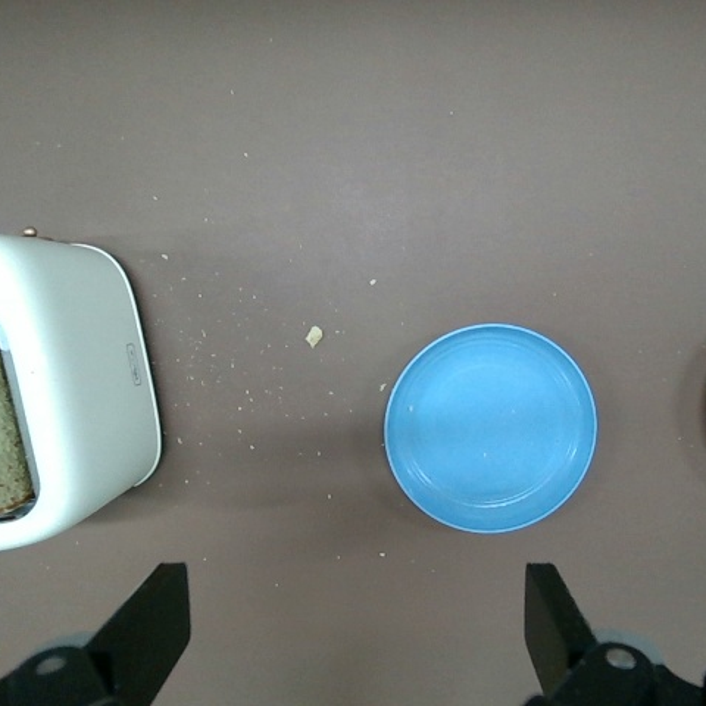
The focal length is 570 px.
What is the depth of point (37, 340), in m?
0.383
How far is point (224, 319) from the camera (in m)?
0.540
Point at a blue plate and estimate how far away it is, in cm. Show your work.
Pixel: (489, 427)
Opposite edges: (415, 504), (565, 354)
Span in pixels = sqrt((565 - 415)^2 + (504 - 354)^2) = 212 px
Real span: about 19.9 cm
Distance = focal length * real span / span in pixels = 570 * 19.9 / 212 = 53.5 cm
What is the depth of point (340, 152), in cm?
52.5
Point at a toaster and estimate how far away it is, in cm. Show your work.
Pixel: (52, 302)
Opposite edges: (40, 239), (40, 540)
Span in pixels = 540 - 239 = 301 px
Real span: about 22.0 cm
Distance = focal length * real span / span in pixels = 570 * 22.0 / 301 = 41.7 cm
